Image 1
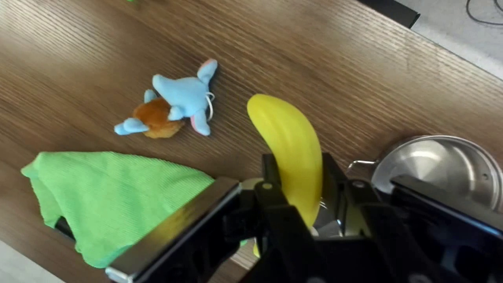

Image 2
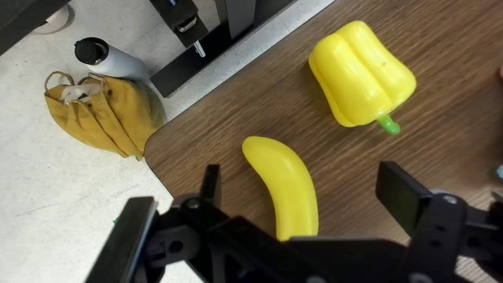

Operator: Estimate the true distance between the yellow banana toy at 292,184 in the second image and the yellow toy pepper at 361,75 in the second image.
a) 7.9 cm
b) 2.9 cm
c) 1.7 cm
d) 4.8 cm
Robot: a
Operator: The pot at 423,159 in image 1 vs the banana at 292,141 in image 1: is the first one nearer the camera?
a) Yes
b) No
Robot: b
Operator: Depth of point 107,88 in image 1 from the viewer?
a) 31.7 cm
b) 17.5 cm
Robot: a
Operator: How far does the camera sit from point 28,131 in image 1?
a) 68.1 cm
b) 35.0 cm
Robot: b
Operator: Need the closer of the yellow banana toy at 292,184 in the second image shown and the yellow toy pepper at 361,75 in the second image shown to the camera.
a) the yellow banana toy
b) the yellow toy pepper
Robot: b
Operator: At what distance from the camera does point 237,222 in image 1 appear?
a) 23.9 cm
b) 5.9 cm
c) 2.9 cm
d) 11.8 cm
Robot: d
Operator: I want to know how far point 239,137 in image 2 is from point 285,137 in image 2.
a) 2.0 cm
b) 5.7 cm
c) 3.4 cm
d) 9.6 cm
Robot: c
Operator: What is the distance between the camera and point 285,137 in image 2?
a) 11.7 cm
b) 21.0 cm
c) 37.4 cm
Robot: b
